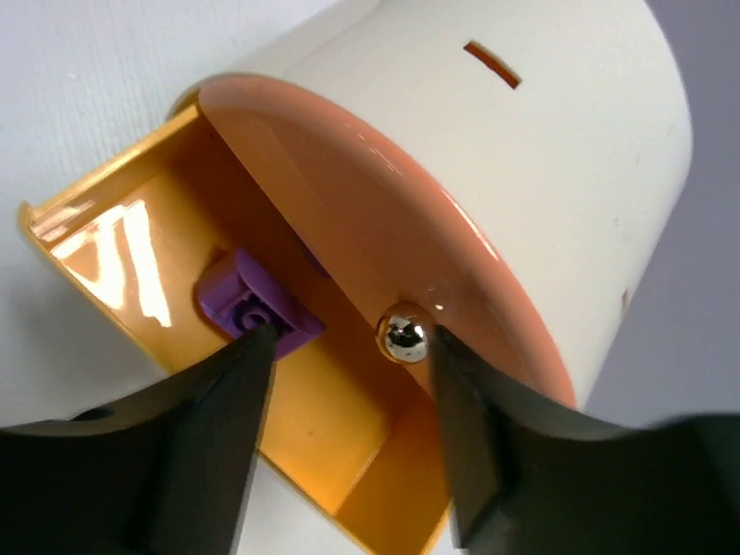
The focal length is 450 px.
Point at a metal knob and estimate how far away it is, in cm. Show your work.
Pixel: (401, 334)
Edge pixels: (400, 363), (405, 303)
Size in the image = √((405 - 400)² + (363 - 303)²) = 60 px
Physical size ≈ 2.1 cm
Distance = focal length × physical size / size in the image = 450 × 2.1 / 60 = 15.8 cm
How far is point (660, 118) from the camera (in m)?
0.195
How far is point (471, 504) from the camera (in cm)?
9.4
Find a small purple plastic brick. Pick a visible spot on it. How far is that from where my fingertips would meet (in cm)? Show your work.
Where the fingertips would meet: pixel (351, 335), depth ≈ 14.9 cm
Small purple plastic brick: pixel (239, 297), depth ≈ 21.7 cm
Forward = object depth - fingertip depth = 21.7 - 14.9 = 6.8 cm
Right of the fingertips ≈ -5.6 cm
Down from the fingertips ≈ -1.0 cm
Straight-line distance = √(forward² + right² + down²) = √(6.8² + (-5.6)² + (-1.0)²) = 8.9 cm
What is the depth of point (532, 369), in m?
0.145
